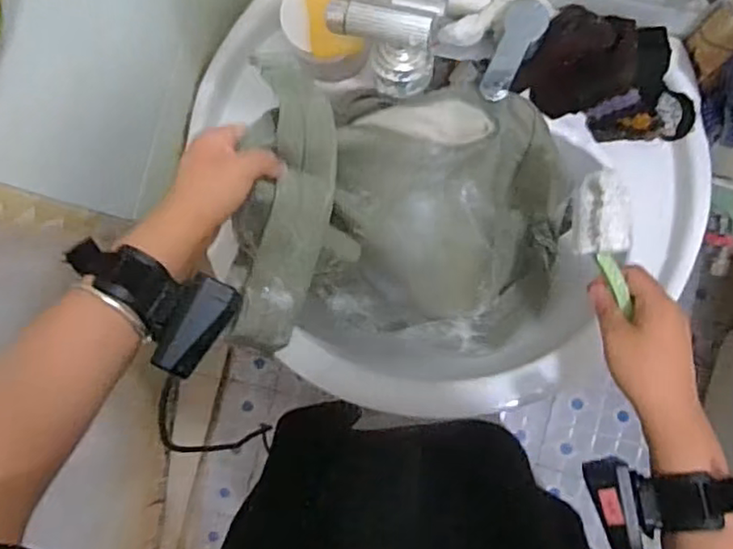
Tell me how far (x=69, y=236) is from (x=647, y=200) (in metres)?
0.621

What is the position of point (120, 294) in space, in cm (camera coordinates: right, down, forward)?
(-16.1, 1.3, 40.9)

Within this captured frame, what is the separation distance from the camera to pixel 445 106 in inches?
20.89

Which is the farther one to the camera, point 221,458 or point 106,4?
point 221,458

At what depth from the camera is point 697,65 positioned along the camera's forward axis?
0.601 m

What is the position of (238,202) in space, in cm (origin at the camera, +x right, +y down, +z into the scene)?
(-9.6, -5.4, 46.5)

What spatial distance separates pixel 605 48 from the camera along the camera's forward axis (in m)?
0.598

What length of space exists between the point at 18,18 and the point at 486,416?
0.534 m

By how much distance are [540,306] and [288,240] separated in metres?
0.316

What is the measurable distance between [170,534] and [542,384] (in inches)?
41.94

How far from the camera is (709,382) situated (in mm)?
1290

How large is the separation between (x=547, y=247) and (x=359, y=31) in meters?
0.327

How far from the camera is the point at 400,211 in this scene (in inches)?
23.22

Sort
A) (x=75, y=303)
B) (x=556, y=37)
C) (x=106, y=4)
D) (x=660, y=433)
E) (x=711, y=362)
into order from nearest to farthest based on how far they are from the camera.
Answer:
1. (x=75, y=303)
2. (x=660, y=433)
3. (x=106, y=4)
4. (x=556, y=37)
5. (x=711, y=362)

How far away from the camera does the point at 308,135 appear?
49.1 centimetres

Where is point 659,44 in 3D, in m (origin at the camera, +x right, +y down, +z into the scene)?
(0.278, -0.219, 0.593)

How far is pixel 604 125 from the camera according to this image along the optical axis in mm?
629

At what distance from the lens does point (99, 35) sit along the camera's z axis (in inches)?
19.25

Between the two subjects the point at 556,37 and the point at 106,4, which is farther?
the point at 556,37

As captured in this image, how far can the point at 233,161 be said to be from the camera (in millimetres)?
453

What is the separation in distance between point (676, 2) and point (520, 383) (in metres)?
0.388

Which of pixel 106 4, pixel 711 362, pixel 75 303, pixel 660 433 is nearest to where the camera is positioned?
pixel 75 303
